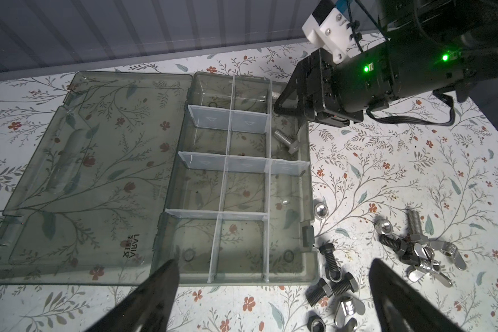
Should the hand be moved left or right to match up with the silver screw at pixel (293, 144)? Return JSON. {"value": "right"}
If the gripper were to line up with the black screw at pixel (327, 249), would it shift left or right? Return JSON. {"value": "right"}
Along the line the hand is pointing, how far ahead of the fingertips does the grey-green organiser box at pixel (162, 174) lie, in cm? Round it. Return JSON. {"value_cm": 20}
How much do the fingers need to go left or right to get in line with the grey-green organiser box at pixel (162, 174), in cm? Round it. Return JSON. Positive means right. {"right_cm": -17}
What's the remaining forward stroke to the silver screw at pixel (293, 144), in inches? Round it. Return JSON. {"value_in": 10}
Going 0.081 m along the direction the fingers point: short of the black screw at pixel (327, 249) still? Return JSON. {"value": true}
